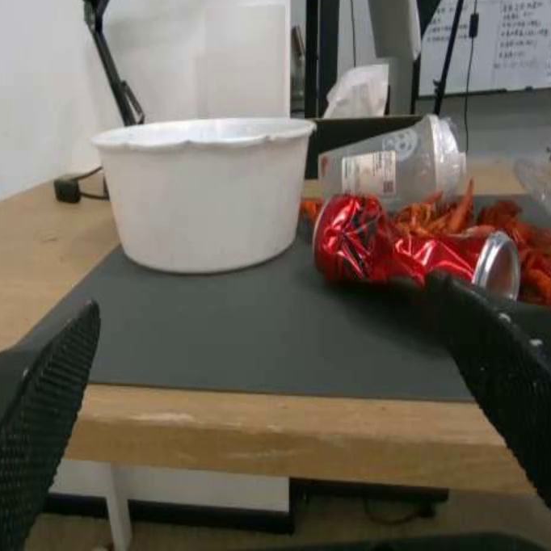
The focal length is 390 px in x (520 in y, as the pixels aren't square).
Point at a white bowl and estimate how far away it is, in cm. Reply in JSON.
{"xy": [207, 190], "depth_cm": 31.8}
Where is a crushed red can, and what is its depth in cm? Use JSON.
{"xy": [360, 245], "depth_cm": 28.6}
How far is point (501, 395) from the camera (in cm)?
8.5
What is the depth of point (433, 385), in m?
0.204
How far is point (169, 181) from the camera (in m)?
0.316
